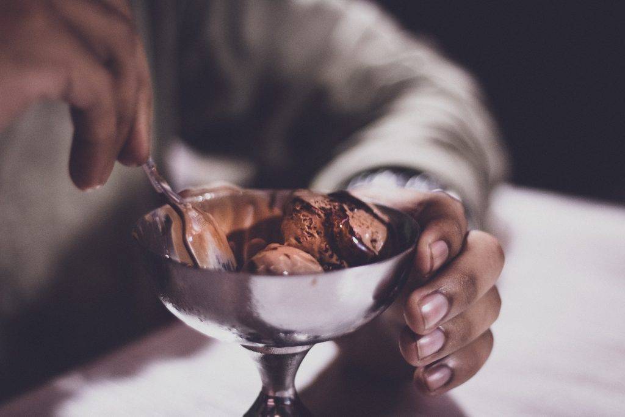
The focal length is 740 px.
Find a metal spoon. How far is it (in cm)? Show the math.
Location: (196, 227)
Edge pixels: (147, 162), (228, 269)
Apparent size = sqrt((228 - 147)^2 + (269 - 162)^2) = 134 px
Real size: about 5.1 cm
Depth = focal length * real size / apparent size = 740 * 5.1 / 134 = 28.2 cm
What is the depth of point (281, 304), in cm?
23.5
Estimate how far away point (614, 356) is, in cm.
36.3
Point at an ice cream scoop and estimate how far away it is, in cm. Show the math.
Location: (336, 229)
Edge pixels: (285, 213), (391, 245)
Apparent size = sqrt((391 - 285)^2 + (245 - 213)^2) = 111 px
Real size: about 4.4 cm
Depth = focal length * real size / apparent size = 740 * 4.4 / 111 = 29.3 cm
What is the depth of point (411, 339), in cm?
28.1
